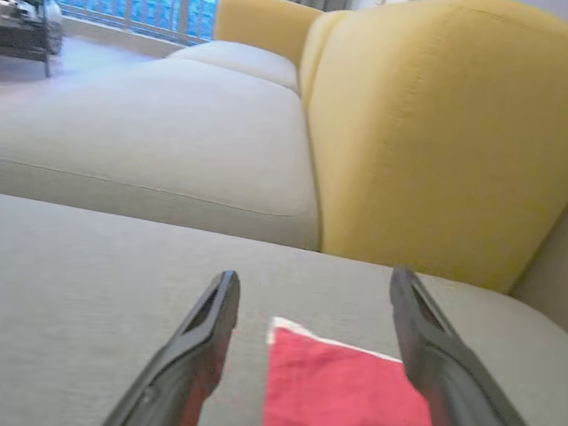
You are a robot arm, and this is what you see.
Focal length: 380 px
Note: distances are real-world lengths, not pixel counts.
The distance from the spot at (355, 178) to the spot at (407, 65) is 161 mm.
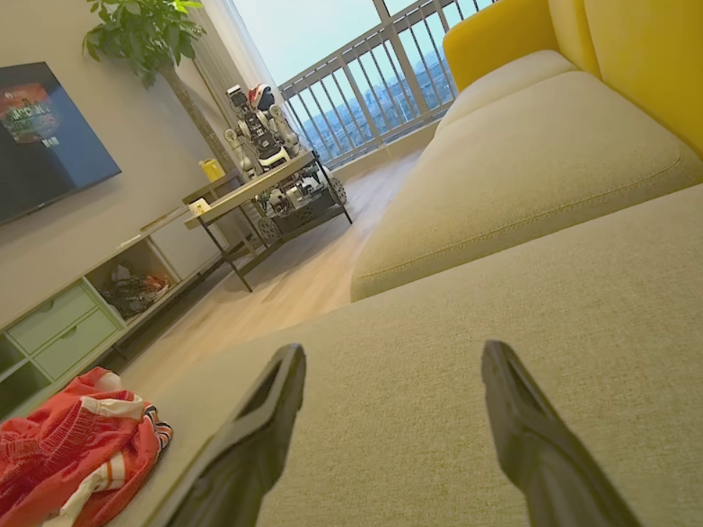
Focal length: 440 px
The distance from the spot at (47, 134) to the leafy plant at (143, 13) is 1189 mm.
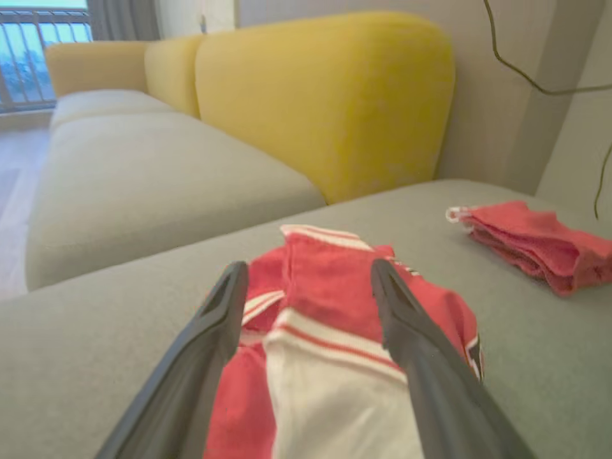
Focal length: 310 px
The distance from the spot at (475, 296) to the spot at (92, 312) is 369 mm.
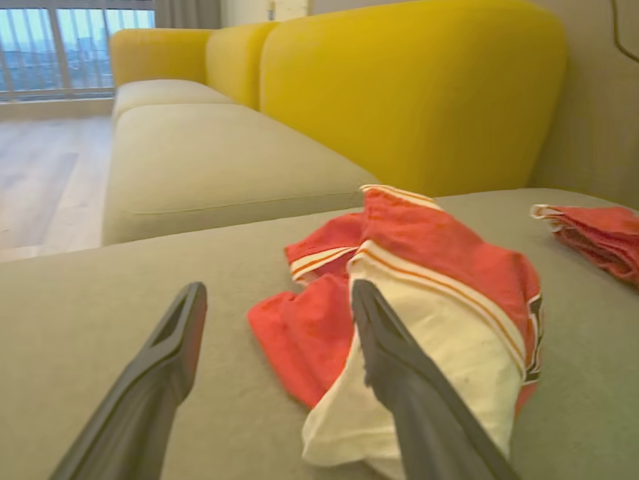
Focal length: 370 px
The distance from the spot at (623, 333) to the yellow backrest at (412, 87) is 590 mm.
